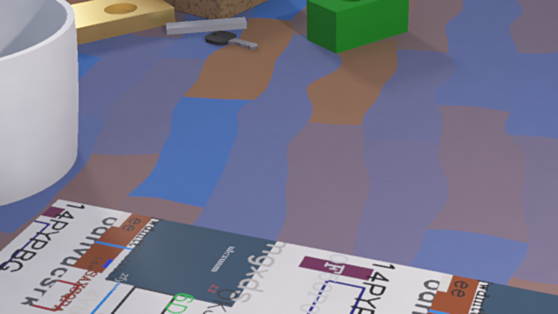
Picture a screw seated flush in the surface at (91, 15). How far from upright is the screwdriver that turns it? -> 0°.
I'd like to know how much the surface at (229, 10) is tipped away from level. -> 90°.
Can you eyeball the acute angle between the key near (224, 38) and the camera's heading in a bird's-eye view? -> 52°.
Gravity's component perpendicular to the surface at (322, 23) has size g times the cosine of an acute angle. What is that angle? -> 90°.
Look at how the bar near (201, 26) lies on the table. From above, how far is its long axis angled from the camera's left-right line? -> 8°.
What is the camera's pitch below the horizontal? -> 29°.
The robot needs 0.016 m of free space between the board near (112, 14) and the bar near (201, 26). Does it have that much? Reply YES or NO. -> NO.
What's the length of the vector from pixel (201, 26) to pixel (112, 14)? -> 0.075 m.
